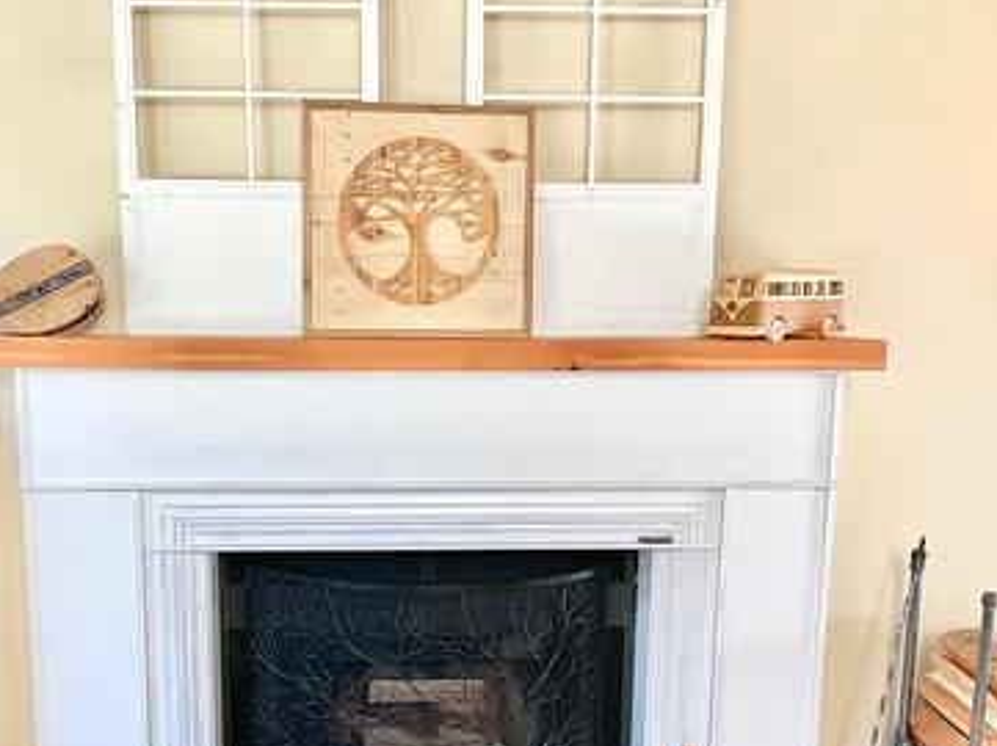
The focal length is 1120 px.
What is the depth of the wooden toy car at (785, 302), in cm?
220.5
